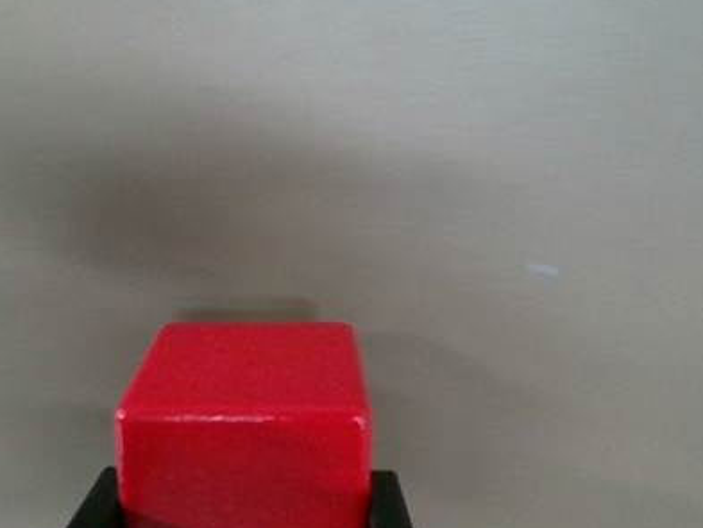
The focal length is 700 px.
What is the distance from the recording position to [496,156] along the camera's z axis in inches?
7.63

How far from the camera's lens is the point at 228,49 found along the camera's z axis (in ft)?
0.587

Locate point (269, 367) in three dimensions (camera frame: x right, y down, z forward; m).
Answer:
(-0.019, 0.023, 0.154)

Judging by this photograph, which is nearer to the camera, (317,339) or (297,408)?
(297,408)

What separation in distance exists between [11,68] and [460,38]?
4.70 inches

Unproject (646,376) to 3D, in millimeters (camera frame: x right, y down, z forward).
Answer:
(88, 34, 217)

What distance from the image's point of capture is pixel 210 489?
0.448 ft

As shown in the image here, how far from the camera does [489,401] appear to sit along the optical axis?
21.5 centimetres

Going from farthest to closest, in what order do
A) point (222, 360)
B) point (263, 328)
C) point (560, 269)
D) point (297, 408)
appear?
1. point (560, 269)
2. point (263, 328)
3. point (222, 360)
4. point (297, 408)

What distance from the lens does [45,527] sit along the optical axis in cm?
21.4

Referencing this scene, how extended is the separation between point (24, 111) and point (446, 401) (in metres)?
0.147

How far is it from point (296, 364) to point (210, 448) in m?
0.030

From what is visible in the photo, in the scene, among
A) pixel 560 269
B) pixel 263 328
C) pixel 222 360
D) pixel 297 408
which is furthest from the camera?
pixel 560 269

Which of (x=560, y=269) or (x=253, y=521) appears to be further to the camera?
(x=560, y=269)

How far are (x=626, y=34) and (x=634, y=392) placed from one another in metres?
0.105

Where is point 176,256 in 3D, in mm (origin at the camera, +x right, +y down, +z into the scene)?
(-50, -2, 194)

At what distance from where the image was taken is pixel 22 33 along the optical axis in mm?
173

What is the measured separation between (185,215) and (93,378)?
5.8 centimetres

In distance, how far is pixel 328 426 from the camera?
13.5 cm

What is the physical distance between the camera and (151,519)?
13.7cm

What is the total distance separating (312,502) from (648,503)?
14.0cm

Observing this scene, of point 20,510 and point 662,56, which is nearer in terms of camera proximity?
point 662,56

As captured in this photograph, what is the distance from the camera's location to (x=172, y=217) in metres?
0.190
